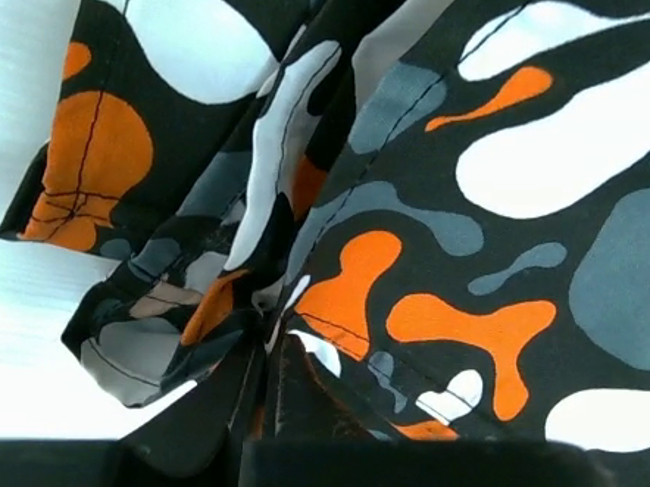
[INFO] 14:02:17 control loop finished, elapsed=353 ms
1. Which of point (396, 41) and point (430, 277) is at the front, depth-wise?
point (396, 41)
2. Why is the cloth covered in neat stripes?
It isn't striped; it has irregular blobs.
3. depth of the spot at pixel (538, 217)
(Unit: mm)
143
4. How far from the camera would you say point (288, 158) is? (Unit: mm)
128
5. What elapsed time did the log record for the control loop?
353 ms
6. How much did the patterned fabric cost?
The photo can't show that.
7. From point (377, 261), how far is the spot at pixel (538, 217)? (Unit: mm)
40
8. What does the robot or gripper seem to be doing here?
Handling a piece of cloth, perhaps folding it.
